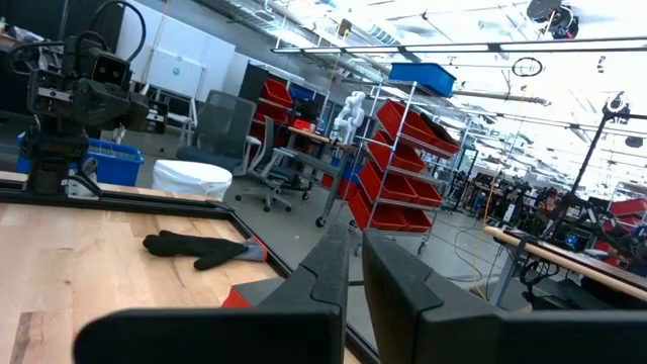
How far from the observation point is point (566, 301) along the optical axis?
6.439ft

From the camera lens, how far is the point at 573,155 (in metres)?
4.809

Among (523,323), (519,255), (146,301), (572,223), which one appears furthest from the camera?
(572,223)

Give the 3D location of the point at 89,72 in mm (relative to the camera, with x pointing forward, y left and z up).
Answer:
(504, 367, 174)

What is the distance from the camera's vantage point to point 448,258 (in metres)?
3.958

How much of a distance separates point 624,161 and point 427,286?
18.941ft

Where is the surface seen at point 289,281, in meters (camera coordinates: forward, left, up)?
(0.067, 0.007, -0.020)

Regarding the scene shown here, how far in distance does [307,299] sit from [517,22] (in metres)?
4.726

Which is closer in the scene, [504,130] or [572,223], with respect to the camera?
[572,223]

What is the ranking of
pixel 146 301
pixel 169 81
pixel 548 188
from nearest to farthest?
1. pixel 146 301
2. pixel 169 81
3. pixel 548 188

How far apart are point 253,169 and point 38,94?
320.2cm

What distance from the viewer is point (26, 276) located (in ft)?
1.325

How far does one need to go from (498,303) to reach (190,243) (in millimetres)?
2585

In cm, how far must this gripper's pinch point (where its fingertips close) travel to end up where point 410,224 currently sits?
364.3

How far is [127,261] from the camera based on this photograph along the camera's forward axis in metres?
0.505

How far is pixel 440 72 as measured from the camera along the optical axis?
2.910m

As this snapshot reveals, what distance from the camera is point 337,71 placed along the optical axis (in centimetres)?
525.2

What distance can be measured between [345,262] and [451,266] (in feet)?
13.122

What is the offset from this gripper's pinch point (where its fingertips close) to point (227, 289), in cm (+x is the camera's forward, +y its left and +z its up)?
(41.0, 16.5, -15.0)

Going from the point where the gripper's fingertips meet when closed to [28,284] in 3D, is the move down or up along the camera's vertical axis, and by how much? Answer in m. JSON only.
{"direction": "down", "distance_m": 0.104}

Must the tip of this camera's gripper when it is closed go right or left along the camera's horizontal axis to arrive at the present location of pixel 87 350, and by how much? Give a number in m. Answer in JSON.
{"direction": "left", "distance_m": 0.037}

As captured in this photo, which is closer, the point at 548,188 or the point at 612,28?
the point at 612,28

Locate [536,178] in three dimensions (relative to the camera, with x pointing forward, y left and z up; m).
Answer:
(5.051, -3.291, 0.082)

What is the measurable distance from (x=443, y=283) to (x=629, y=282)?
233.6 centimetres

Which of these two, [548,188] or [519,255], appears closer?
[519,255]

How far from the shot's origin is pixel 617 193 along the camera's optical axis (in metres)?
4.280

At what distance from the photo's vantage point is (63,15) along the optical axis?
10.274 ft
